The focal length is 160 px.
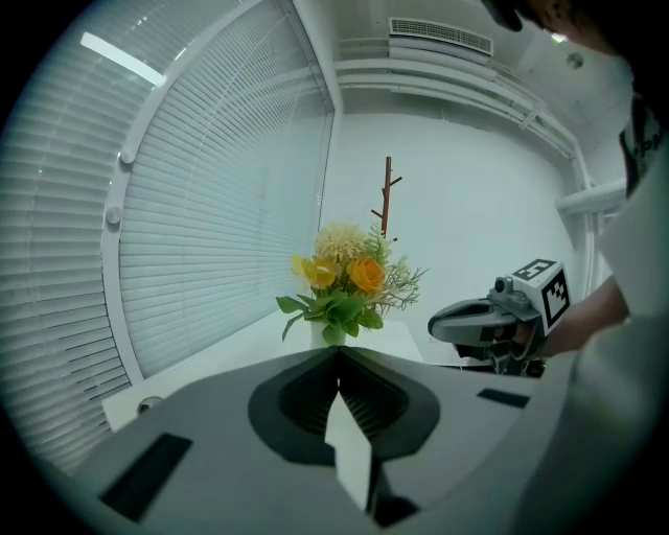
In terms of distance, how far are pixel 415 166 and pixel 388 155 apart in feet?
0.979

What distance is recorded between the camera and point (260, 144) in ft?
1.644

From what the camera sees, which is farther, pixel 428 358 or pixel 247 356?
pixel 428 358

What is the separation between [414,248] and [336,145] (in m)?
1.252

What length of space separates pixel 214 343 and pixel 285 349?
0.236m

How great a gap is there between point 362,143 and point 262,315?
1.816m

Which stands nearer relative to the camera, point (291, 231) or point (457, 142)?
point (291, 231)

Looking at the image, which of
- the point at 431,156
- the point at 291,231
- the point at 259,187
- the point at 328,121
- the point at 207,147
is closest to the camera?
the point at 207,147

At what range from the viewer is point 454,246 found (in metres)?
1.268

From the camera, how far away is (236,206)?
0.464 metres

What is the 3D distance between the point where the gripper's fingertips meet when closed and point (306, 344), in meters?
0.439

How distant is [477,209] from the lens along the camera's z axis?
3.907 ft

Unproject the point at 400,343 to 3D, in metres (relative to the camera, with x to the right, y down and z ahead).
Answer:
(0.244, 0.287, 0.524)

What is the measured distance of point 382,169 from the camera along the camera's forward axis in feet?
4.563

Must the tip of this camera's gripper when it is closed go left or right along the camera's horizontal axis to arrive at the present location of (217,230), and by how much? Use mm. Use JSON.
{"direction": "left", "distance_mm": 361}

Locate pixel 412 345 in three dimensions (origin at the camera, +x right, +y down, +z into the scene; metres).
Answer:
(0.283, 0.291, 0.507)

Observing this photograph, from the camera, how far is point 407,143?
4.327 feet

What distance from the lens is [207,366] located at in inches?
11.67

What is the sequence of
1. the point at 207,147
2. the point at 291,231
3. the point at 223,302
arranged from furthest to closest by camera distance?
1. the point at 291,231
2. the point at 223,302
3. the point at 207,147

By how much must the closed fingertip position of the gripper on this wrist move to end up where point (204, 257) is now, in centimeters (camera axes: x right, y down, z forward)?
(-37.8, -7.7, 26.3)

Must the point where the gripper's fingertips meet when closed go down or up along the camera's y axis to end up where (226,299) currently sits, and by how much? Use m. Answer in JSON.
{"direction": "down", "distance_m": 0.058}

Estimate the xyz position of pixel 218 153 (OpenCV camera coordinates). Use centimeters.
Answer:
(-34.4, -33.6, 34.6)

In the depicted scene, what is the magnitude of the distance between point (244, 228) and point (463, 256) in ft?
5.608

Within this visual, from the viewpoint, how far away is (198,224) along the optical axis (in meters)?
0.340

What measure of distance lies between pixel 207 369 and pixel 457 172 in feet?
7.128

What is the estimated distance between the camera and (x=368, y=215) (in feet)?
4.718

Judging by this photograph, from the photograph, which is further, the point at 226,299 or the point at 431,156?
the point at 431,156
